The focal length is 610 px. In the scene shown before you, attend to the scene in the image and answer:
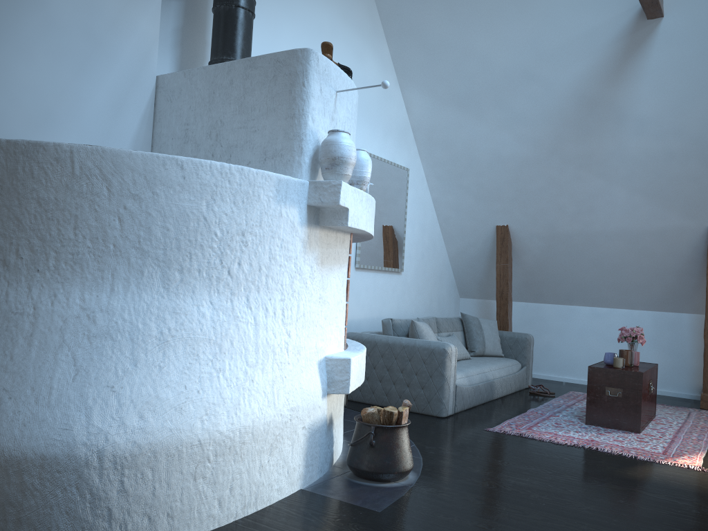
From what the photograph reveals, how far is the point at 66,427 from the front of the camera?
88.2 inches

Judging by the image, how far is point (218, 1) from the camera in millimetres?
4060

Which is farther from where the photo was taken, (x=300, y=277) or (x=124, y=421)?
(x=300, y=277)

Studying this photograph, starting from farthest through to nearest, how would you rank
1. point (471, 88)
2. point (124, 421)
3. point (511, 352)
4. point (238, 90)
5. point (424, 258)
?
point (424, 258) > point (511, 352) > point (471, 88) > point (238, 90) > point (124, 421)

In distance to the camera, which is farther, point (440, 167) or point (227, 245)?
point (440, 167)

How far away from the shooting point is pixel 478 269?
7971 millimetres

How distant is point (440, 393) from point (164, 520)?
3.04 m

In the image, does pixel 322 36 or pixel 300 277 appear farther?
pixel 322 36

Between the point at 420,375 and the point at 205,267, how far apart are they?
9.22 ft

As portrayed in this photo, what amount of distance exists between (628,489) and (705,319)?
355 cm

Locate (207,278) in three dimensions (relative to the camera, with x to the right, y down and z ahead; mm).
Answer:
(-672, 62, 2805)

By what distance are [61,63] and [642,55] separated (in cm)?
477

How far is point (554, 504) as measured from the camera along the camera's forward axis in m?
3.14

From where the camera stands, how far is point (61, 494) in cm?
219

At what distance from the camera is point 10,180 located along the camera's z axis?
8.50 feet

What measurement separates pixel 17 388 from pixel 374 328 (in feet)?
14.8

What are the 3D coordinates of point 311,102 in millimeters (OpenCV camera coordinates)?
(-227, -869, 3274)

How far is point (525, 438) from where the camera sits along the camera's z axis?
454 cm

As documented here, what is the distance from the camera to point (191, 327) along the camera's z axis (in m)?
2.70

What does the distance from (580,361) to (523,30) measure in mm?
3998

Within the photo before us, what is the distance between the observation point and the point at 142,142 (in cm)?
381

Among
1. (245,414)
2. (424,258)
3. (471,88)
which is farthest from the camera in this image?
(424,258)

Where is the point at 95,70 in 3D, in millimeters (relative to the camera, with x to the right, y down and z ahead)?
(-1482, -1121, 3519)
